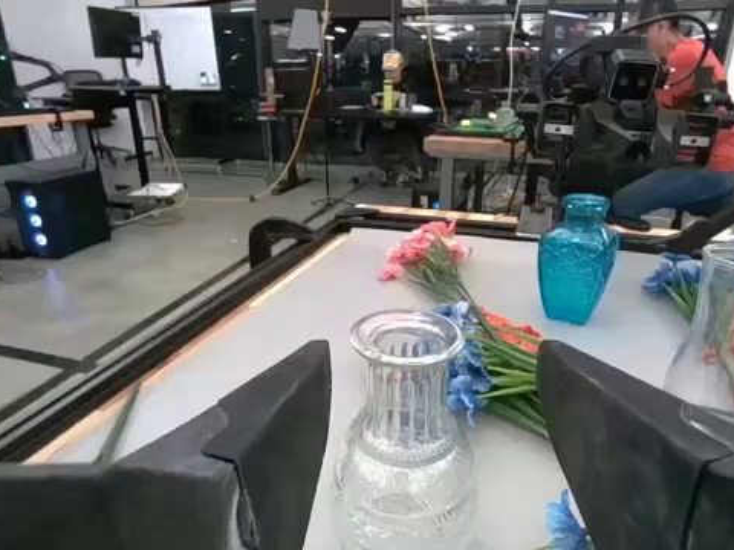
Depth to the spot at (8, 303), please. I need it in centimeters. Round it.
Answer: 264 cm
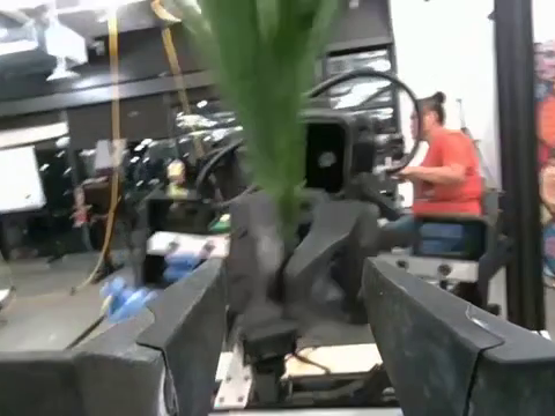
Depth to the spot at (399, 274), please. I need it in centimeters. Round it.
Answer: 9 cm
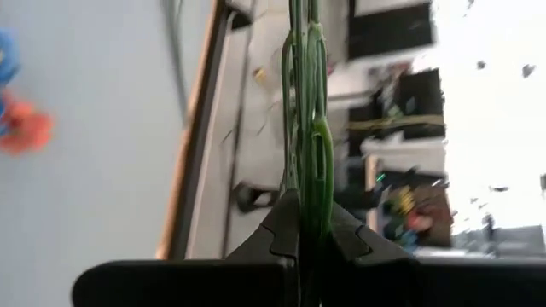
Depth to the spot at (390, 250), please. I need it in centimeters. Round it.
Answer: 6 cm
